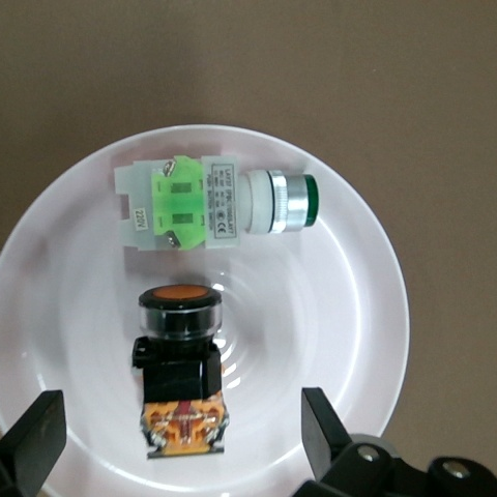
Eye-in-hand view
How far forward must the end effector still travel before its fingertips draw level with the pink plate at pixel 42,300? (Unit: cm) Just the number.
1.5
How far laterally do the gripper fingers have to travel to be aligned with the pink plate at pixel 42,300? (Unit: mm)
left 62
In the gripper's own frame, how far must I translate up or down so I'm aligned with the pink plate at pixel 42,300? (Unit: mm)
up 36
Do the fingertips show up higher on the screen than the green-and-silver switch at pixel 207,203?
No.
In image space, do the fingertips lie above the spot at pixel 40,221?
No.
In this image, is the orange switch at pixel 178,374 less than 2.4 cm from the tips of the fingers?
Yes.
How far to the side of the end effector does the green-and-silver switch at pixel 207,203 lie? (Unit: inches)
right 0.4
